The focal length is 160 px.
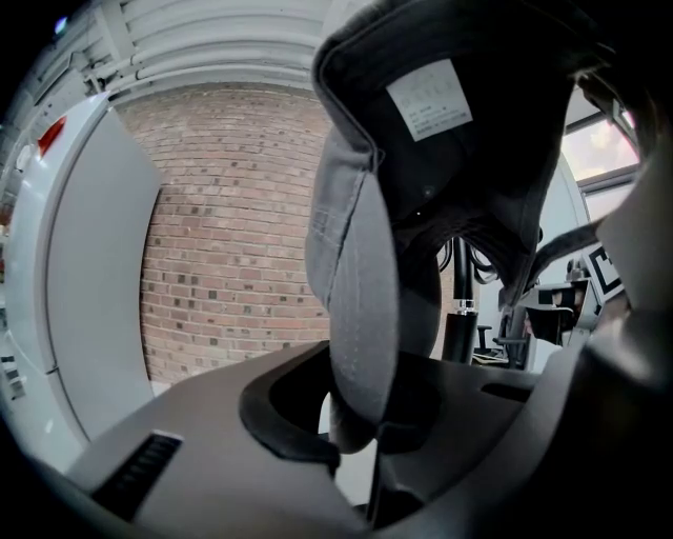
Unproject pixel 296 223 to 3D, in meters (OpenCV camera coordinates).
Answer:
(-0.214, -0.227, 0.790)

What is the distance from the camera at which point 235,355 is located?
2.092 feet

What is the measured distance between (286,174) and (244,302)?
0.712 meters

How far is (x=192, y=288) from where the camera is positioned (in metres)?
0.595

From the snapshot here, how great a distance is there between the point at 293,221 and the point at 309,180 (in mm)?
270

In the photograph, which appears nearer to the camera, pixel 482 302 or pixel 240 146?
pixel 240 146

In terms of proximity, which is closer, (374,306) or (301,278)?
(374,306)

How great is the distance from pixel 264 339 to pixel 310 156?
105.5 centimetres

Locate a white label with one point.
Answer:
[428, 98]

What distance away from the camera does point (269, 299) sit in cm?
72.1

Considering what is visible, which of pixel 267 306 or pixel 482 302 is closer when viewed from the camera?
pixel 267 306

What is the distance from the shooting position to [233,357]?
634 millimetres

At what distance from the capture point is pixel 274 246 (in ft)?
2.452

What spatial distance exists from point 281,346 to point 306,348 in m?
0.761

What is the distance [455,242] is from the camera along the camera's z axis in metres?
0.213

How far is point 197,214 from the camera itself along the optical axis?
2.021 ft

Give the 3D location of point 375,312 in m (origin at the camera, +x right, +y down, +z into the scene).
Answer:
(0.018, 0.021, 0.071)

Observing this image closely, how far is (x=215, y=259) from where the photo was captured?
0.644 meters

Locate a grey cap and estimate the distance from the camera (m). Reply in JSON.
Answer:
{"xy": [363, 262], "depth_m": 0.074}
